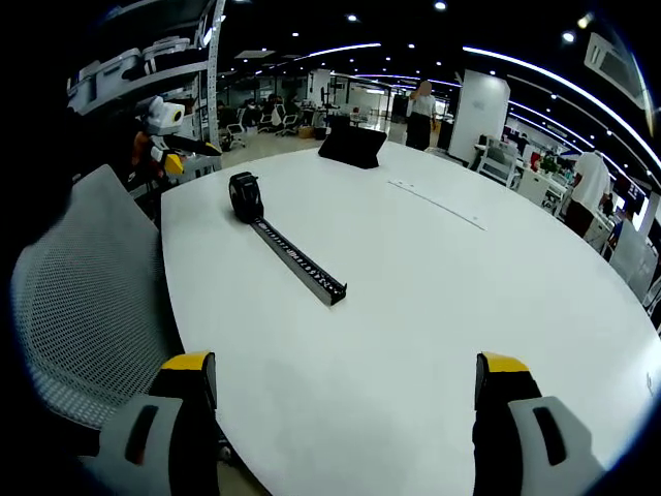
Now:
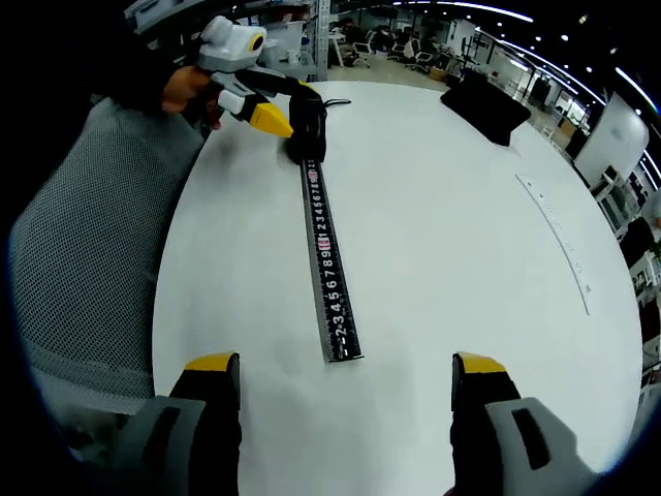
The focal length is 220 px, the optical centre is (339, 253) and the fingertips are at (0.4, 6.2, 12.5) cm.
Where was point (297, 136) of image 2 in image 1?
[239, 206]
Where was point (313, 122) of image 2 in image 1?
[250, 192]
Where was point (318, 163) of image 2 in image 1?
[263, 219]
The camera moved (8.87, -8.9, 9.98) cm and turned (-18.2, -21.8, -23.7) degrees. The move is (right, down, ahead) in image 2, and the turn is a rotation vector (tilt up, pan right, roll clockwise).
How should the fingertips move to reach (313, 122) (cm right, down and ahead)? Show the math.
In image 1: (250, 192)
Lens distortion: large, but it has little effect on this depth
Without the rotation = (250, 192) rotated by (18.2, 21.8, 23.7) degrees = (380, 96)
Parallax in x = 380 - 313 = 67 px
Pixels from centre = 380 - 339 = 41 px
Depth = (focal length × move right - pixels from centre × move ahead) / parallax = (220 × 8.87 - 41 × 9.98) / 67 = (1951.4 - 409.18) / 67 = 1542.22 / 67 = 23.0 cm
Right of the camera ≈ -3.1 cm
Down from the camera ≈ -15.8 cm
Offset = (right, down, depth) - fingertips = (-3.1, -15.8, 23.0) - (0.4, 6.2, 12.5) = (-3.5, -22.0, 10.5) cm
Between the fingers? no
